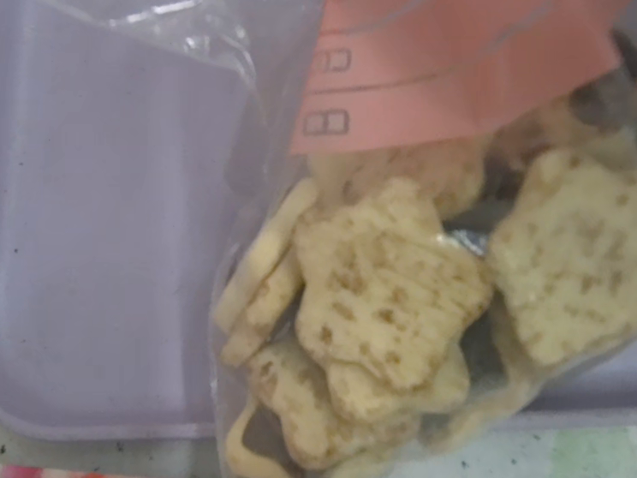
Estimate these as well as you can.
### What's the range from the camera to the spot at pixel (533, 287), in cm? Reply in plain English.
The distance from the camera to the spot at pixel (533, 287) is 9.0 cm.

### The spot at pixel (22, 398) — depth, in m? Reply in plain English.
The range from the camera to the spot at pixel (22, 398) is 0.145 m.

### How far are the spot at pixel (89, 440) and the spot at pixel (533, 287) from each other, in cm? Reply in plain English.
The actual distance between the spot at pixel (89, 440) and the spot at pixel (533, 287) is close to 10.5 cm.

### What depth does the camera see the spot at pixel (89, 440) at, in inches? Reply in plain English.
The estimated depth of the spot at pixel (89, 440) from the camera is 5.3 in.

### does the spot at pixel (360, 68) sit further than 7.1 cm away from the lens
Yes

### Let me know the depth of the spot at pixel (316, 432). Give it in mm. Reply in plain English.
The z-distance from the camera to the spot at pixel (316, 432) is 103 mm.

